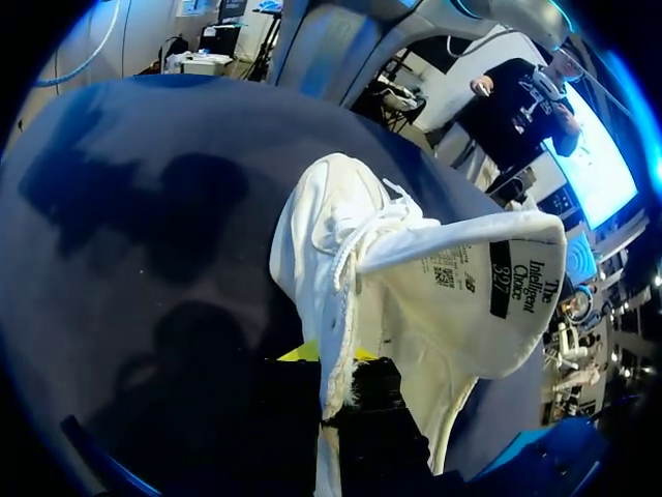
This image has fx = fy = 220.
1. Point (164, 192) further away than point (391, 149)?
no
2. Of point (386, 101) and point (179, 351), which one is farther from the camera?
point (386, 101)
3. How far into the scene is point (306, 254), counting from the camera?
12.1 cm
4. Say whether point (357, 81) sits closer to the lens than point (418, 138) does.
yes
